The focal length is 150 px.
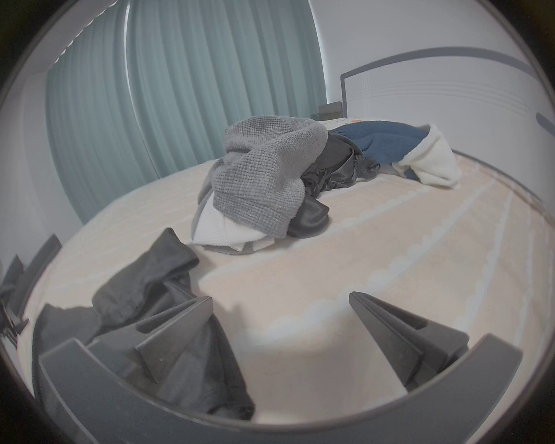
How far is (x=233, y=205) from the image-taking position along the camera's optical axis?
0.130 metres

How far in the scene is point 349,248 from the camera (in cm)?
13.8

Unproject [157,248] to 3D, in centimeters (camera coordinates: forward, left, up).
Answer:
(14.2, 13.7, -2.9)

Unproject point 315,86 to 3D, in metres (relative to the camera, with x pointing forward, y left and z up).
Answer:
(1.046, -0.350, 1.241)

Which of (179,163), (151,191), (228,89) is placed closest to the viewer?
(151,191)

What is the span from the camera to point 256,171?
128 millimetres

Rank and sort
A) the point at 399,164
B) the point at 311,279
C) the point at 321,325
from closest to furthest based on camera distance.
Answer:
the point at 321,325 < the point at 311,279 < the point at 399,164

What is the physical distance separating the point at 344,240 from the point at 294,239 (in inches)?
2.12

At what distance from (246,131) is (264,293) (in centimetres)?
20.3

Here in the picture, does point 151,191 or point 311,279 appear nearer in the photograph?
point 311,279

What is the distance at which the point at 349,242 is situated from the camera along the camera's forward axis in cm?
14.4

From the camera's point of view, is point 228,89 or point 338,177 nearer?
point 338,177

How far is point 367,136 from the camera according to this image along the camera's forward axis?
23.4cm

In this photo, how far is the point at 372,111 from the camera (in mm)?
657

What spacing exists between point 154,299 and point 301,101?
5.202ft

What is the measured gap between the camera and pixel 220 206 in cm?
13.6

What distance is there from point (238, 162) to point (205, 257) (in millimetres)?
112

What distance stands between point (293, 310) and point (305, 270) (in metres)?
0.038

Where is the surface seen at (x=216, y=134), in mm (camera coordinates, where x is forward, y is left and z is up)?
(1106, 515, 750)

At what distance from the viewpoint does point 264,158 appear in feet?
0.422

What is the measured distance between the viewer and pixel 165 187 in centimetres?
55.5

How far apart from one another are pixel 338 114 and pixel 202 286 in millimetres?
1332

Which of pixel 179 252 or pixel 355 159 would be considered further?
pixel 355 159
